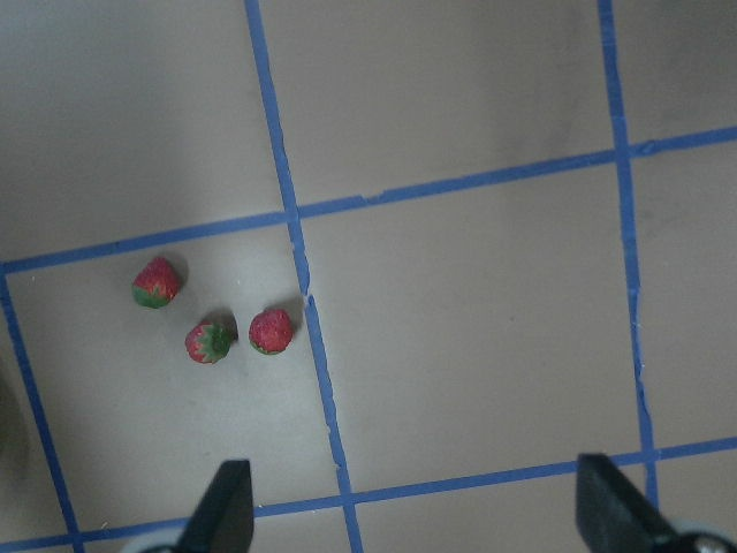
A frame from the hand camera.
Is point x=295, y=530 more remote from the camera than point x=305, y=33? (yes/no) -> Yes
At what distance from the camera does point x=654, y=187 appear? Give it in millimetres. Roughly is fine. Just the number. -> 387
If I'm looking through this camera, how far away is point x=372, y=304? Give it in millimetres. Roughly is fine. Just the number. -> 409
